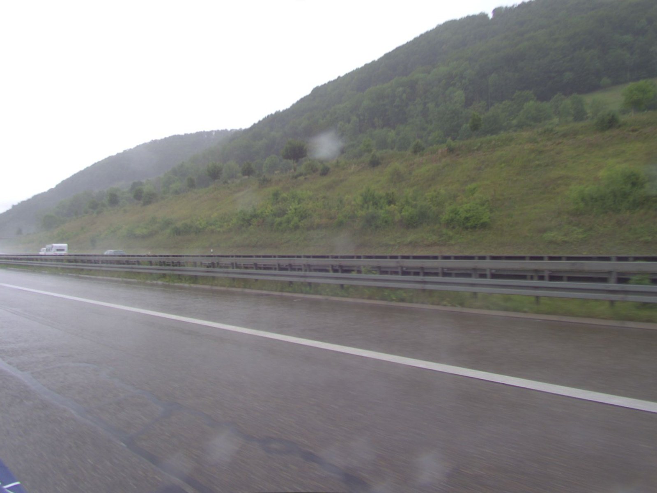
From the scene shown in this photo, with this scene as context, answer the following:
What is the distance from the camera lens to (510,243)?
1221 inches

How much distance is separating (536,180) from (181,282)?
34.7 m

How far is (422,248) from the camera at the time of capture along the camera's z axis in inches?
1382

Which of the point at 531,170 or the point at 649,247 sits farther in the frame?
the point at 531,170

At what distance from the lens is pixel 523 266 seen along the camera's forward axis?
9.25m

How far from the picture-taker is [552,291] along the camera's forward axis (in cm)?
875

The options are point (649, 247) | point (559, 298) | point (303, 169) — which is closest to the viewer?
point (559, 298)

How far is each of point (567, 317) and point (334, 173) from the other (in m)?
62.0

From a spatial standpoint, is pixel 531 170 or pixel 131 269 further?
pixel 531 170

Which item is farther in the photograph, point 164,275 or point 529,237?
point 529,237

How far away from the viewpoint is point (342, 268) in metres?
14.6

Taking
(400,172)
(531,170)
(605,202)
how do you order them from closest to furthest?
(605,202), (531,170), (400,172)

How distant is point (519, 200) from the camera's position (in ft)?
118

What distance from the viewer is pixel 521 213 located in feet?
112

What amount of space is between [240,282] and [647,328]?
11920 mm

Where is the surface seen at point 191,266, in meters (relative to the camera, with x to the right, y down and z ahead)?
(-5.93, 0.82, 17.42)

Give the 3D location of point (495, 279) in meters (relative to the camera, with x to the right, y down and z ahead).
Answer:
(3.71, 0.71, 9.39)

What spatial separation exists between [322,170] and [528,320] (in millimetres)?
62891

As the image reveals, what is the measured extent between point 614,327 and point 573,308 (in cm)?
77

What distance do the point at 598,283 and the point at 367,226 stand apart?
33.1 meters

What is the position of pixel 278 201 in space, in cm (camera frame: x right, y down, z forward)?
(-738, -633, 5943)

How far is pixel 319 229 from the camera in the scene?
151ft

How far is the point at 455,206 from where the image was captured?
3698 cm
